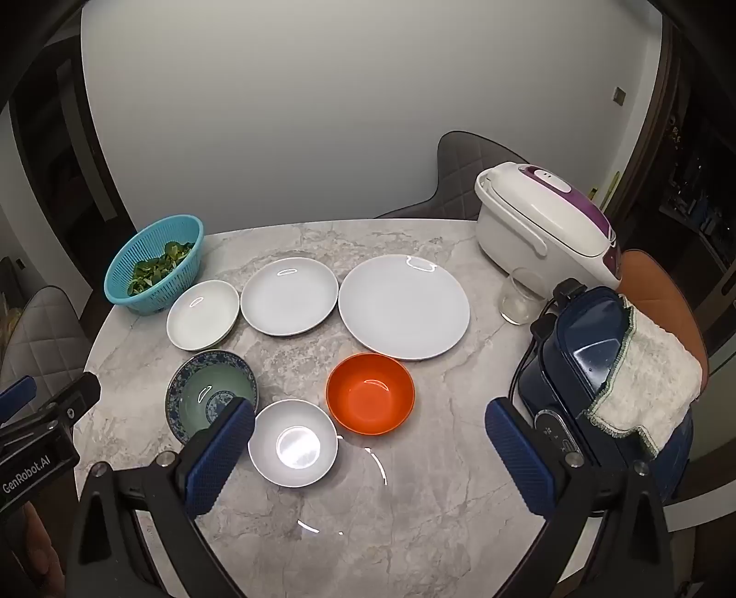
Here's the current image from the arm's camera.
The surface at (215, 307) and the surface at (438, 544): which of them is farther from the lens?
the surface at (215, 307)
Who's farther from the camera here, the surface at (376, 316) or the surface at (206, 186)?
the surface at (206, 186)
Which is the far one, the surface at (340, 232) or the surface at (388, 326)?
the surface at (340, 232)
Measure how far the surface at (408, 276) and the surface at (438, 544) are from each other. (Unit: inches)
18.3 inches
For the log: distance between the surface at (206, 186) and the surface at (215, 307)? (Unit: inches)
26.9 inches
